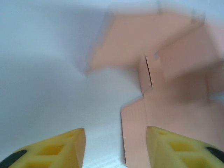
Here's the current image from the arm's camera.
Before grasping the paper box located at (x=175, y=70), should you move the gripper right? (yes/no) yes
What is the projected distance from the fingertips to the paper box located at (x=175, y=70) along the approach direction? approx. 7.6 cm
